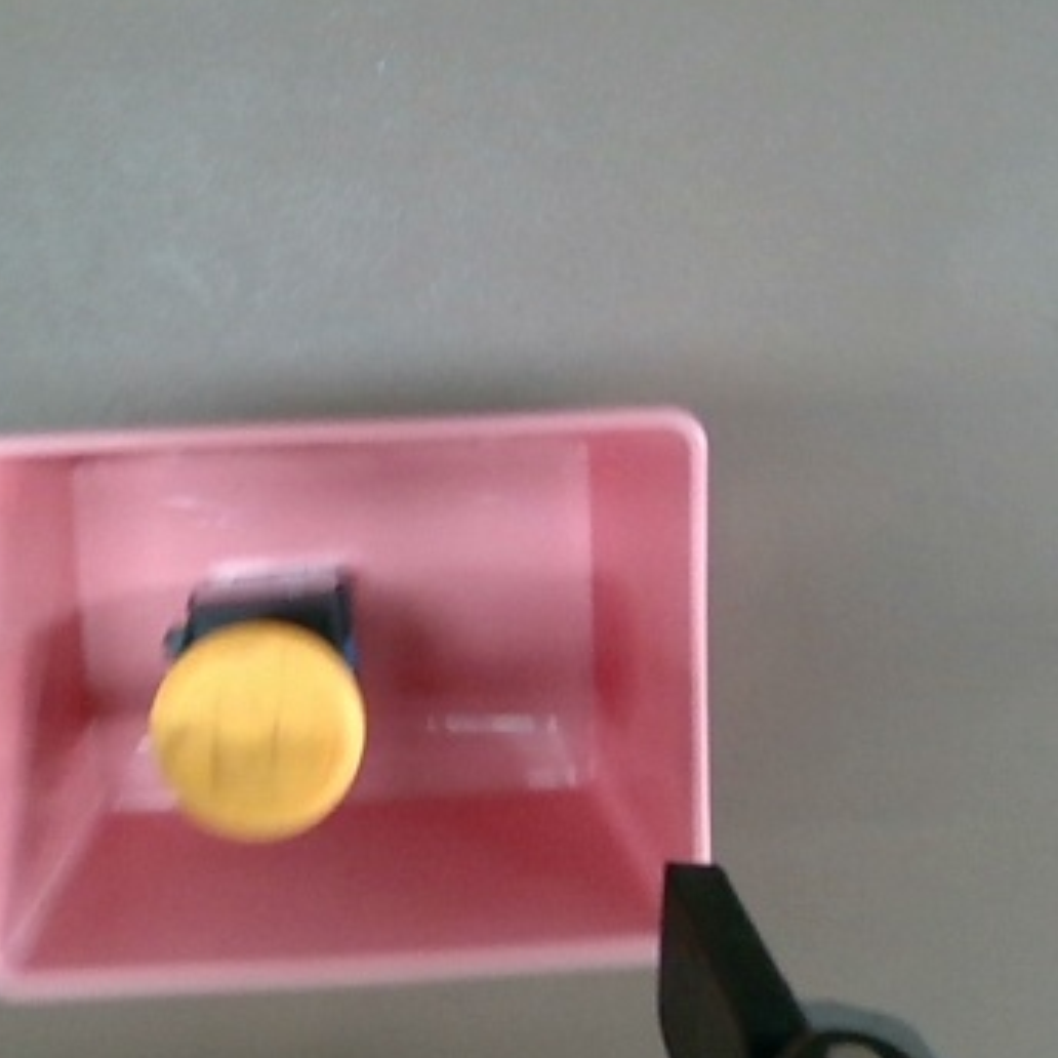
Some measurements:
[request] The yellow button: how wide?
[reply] To fit around the yellow button, the fingers should spread 3.8 centimeters.
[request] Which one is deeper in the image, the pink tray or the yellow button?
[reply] Between the yellow button and the pink tray, the greater distance from the camera belongs to the pink tray.
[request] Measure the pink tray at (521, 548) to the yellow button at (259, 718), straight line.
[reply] The real-world distance between the pink tray at (521, 548) and the yellow button at (259, 718) is approximately 10.1 centimeters.
